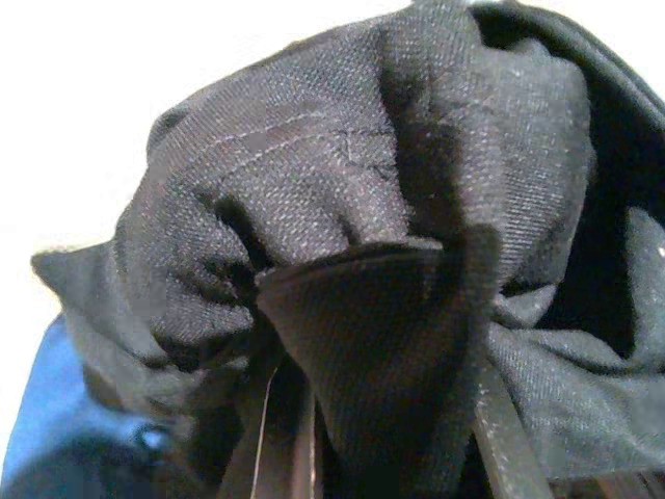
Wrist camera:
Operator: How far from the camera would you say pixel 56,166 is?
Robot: 33.9 centimetres.
